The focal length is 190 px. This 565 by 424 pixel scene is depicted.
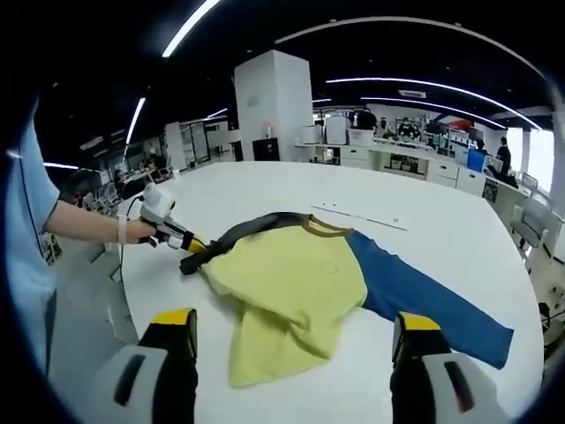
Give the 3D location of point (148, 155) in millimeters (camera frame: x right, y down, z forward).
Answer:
(-4597, -2280, 4343)

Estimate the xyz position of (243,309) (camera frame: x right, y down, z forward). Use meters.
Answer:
(-0.077, 0.132, 0.266)

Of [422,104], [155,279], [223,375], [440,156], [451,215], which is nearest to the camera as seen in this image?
[223,375]

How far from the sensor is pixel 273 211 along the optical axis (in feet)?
1.894

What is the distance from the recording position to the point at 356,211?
20.84 inches

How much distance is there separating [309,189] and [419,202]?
43.7 cm

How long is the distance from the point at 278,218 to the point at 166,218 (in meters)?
0.287

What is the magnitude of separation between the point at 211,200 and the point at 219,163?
121.5cm

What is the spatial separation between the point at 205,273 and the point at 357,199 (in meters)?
0.522

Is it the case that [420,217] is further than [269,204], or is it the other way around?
[269,204]

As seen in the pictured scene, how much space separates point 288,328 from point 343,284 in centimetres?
12.0

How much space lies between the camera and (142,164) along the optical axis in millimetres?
4142

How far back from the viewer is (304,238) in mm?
420

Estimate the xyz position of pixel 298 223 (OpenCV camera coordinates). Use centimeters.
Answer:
(1.7, -0.5, 48.0)

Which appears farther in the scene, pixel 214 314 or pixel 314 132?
pixel 314 132

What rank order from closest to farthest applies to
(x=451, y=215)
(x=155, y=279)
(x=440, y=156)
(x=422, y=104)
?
(x=155, y=279) < (x=451, y=215) < (x=440, y=156) < (x=422, y=104)

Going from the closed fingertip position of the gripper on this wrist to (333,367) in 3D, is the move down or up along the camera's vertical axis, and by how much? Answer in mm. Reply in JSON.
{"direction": "down", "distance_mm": 116}

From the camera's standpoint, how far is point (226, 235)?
1.350 feet

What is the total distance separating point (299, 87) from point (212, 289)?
3410 mm

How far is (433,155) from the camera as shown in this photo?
1.959 m

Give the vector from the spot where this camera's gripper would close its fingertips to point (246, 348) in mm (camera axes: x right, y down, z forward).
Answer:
(-69, 100, 67)

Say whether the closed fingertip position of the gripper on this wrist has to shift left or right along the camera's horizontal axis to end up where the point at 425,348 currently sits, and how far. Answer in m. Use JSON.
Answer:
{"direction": "right", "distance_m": 0.049}

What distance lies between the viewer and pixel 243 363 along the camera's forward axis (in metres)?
0.179

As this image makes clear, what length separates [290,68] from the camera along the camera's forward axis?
89.99 inches

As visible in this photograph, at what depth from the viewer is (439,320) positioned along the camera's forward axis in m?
0.192

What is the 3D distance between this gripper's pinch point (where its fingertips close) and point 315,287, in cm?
17.6

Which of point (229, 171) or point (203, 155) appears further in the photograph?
point (203, 155)
